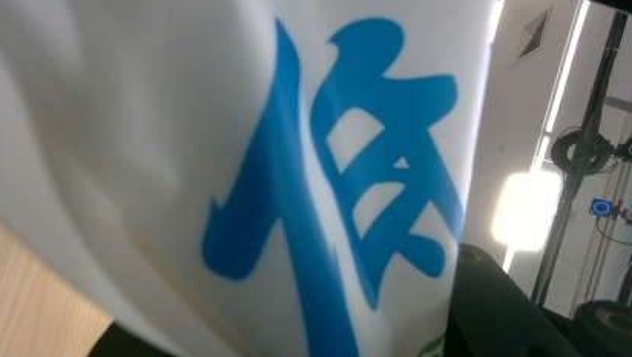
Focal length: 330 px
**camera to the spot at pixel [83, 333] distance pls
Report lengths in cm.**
25.6 cm

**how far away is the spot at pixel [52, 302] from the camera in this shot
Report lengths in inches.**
8.3 in

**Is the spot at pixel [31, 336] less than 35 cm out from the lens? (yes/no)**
yes

